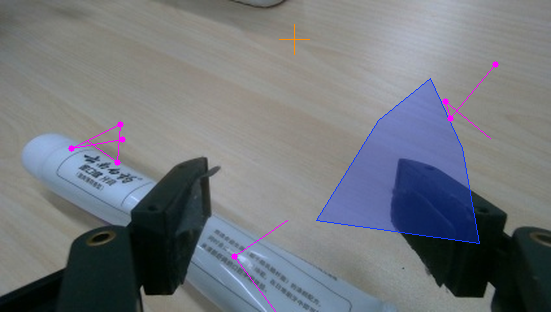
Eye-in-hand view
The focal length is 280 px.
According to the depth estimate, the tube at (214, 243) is 11.7 cm from the camera.
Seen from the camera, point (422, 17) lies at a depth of 24.6 cm.
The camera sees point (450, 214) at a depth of 7.0 cm.
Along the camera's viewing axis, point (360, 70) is 21.3 cm out.
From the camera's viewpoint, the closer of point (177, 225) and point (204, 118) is point (177, 225).
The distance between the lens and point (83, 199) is 13.6 cm.
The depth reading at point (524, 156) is 16.3 cm.
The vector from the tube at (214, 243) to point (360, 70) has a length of 16.6 cm.
